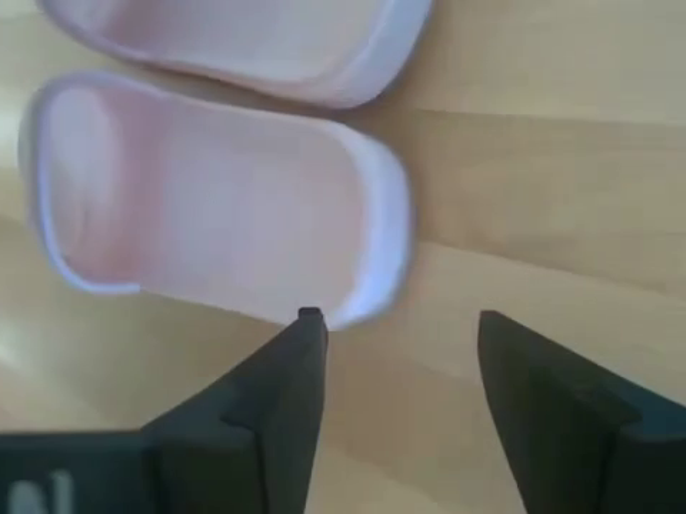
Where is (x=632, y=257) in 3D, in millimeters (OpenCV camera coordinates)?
(88, 0, 134)

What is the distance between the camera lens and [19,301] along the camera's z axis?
36.0cm

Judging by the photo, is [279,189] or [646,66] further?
[279,189]

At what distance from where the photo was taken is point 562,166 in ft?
0.478

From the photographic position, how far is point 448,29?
0.552 ft

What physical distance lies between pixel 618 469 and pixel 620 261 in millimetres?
98

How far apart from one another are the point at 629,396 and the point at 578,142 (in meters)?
0.104

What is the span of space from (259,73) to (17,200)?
11.31 inches

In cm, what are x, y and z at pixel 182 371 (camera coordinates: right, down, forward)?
(-8.5, 6.1, 24.8)

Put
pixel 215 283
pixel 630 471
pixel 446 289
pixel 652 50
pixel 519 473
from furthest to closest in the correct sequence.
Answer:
pixel 215 283, pixel 446 289, pixel 652 50, pixel 519 473, pixel 630 471

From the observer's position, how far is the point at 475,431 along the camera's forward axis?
0.531 feet

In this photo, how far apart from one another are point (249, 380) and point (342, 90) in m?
0.120

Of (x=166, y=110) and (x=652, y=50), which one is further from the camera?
(x=166, y=110)

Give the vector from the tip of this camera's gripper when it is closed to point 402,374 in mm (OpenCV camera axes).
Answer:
(7, 28, 69)

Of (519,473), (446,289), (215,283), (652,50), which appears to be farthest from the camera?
(215,283)

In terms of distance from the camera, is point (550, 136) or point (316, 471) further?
point (316, 471)

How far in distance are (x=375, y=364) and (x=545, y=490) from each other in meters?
0.112

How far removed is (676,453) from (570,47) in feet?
0.452

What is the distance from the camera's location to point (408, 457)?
6.95 inches

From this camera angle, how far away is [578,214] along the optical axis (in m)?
0.143

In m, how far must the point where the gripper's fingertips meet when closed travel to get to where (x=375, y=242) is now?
0.056

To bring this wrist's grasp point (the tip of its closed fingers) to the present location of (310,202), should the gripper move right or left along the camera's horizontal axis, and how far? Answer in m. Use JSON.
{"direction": "left", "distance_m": 0.029}

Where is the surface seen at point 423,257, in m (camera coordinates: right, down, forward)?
(0.031, 0.000, 0.173)

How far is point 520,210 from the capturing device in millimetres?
153

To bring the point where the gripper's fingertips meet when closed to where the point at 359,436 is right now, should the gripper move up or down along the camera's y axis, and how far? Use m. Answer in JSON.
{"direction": "down", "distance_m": 0.056}

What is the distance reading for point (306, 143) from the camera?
0.598ft

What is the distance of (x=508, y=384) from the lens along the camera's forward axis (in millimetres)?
86
